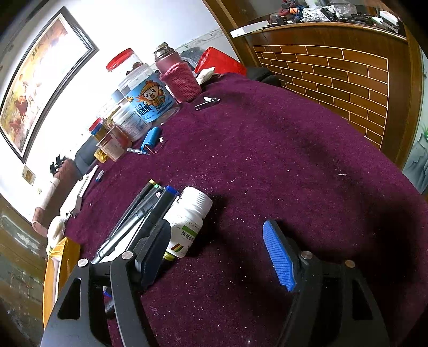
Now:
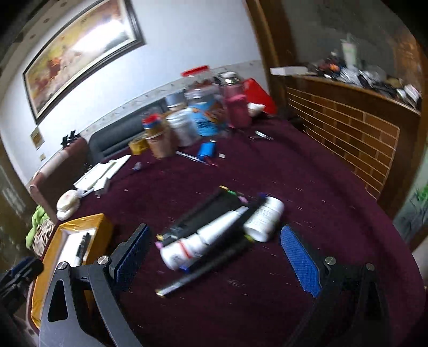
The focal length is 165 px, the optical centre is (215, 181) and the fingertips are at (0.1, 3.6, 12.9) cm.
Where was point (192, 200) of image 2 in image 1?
[129, 203]
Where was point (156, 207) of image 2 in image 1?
[105, 218]
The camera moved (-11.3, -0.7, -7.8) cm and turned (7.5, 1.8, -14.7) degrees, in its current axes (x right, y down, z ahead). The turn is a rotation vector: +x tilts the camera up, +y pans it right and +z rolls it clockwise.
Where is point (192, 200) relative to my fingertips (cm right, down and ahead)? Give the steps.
Match in image 1: (129, 203)
Lens distortion: too large to triangulate
Depth ≈ 31.2 cm
Right of the camera = (x − centre x) × depth / focal length = (192 − 215) × 31.2 / 165 = -4.3 cm
Down from the camera = (y − centre y) × depth / focal length = (200 − 181) × 31.2 / 165 = 3.6 cm
From the fingertips = (right, down, depth) − fingertips = (-4.3, 3.6, 31.2) − (0.1, 3.6, 12.9) = (-4.4, 0.0, 18.3) cm
If I closed now, would that point be between the fingertips? no
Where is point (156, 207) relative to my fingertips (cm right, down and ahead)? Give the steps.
Match in image 1: (105, 218)
Lens distortion: too large to triangulate
Depth ≈ 32.3 cm
Right of the camera ≈ -12.2 cm
Down from the camera ≈ 5.5 cm
From the fingertips = (right, down, depth) − fingertips = (-12.2, 5.5, 32.3) − (0.1, 3.6, 12.9) = (-12.3, 1.9, 19.4) cm
If I closed now, would that point be between the fingertips? no
